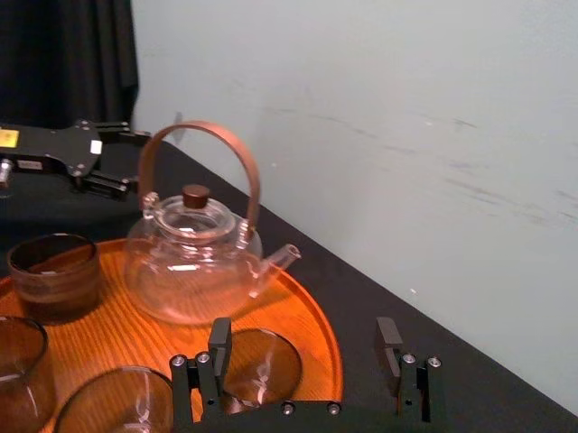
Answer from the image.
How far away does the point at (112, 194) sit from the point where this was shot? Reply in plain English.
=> The point at (112, 194) appears at a camera distance of 13.9 in.
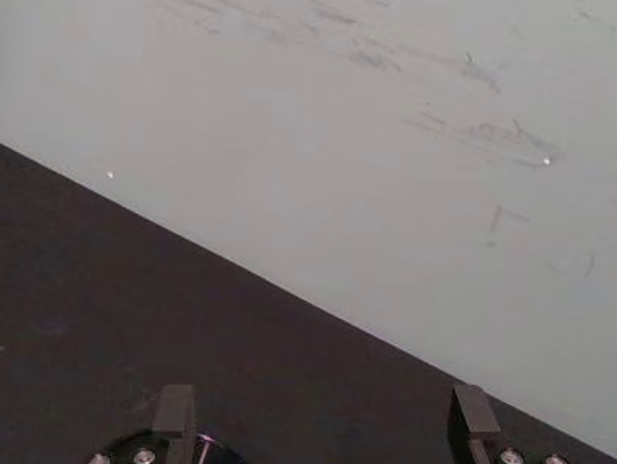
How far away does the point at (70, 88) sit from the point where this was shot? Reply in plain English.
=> The point at (70, 88) appears at a camera distance of 17.8 in.
